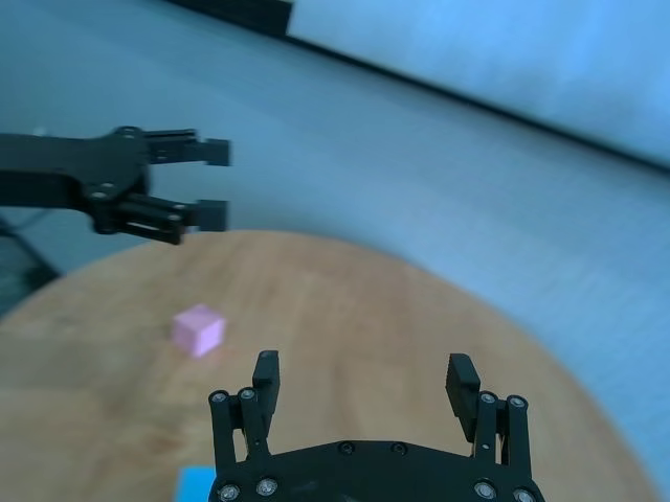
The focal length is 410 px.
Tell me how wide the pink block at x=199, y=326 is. About 46 mm
